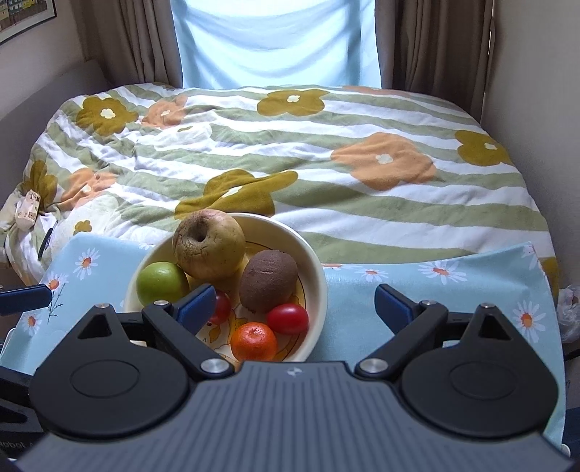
- Along the viewing direction, how far away is the surface at (248, 246), in inches?
- 11.6 inches.
- Of the surface at (320, 247) and the bowl near (319, 275), which is a longer way from the camera?
- The surface at (320, 247).
- Which has more distance from the camera: the surface at (350, 106) or the worktop near (453, 283)?
- The surface at (350, 106).
- How far apart, point to point, are the bowl near (319, 275) and the worktop near (453, 283), in inches?
- 6.0 inches.
- What is the distance between the surface at (93, 158) and the surface at (248, 246), measured point to point, in inches?
- 38.2 inches.
